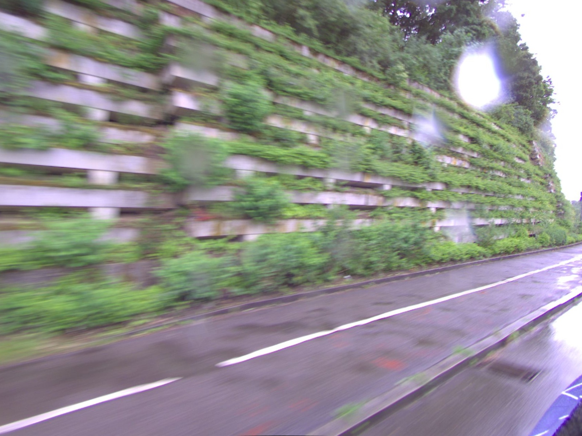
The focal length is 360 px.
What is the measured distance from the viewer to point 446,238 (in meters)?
11.4

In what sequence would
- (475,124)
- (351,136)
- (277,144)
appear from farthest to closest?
1. (475,124)
2. (351,136)
3. (277,144)

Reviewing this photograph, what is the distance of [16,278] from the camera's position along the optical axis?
4.18 metres

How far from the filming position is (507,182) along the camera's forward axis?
16.2m

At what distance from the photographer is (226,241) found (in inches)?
259

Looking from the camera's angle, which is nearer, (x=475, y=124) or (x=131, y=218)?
(x=131, y=218)

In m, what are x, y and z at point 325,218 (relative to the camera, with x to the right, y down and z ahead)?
(0.74, 0.01, 7.91)

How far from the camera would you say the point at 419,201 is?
1096cm

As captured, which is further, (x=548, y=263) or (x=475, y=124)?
(x=475, y=124)

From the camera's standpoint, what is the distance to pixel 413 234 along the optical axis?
8.83 metres

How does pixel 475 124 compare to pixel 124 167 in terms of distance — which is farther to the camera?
pixel 475 124

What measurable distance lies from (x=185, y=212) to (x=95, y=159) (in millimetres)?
1594

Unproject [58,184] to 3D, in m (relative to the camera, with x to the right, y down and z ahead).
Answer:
(-3.40, -0.47, 5.20)

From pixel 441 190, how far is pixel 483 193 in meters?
3.07

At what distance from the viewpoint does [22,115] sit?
5333 millimetres

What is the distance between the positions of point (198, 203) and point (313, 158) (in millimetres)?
2827

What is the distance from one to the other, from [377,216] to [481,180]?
717 cm

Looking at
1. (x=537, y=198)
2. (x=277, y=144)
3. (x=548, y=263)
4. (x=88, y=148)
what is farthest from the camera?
(x=537, y=198)

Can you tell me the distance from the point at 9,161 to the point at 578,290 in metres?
10.2

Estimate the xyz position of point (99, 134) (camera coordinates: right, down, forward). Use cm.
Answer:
(-306, -129, 568)

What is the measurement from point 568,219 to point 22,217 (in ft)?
117

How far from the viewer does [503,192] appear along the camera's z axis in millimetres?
16374

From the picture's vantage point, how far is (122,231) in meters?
5.66
